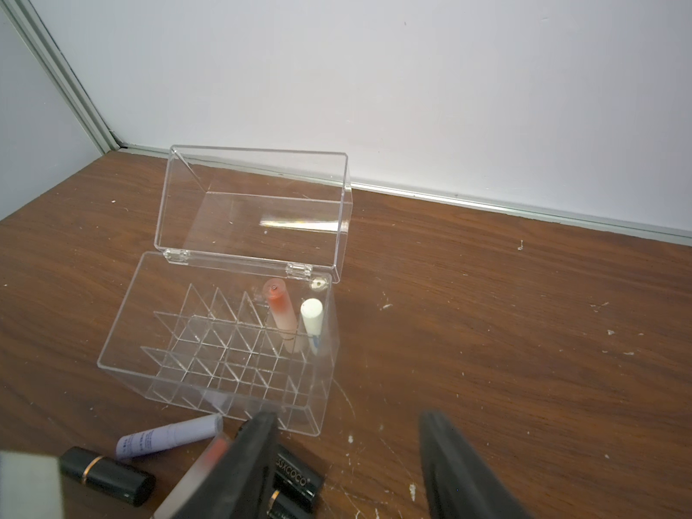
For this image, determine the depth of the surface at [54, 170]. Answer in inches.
22.0 inches

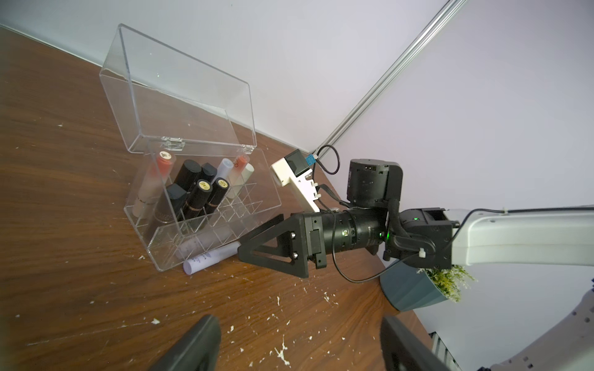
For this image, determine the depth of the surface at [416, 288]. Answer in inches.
19.7 inches

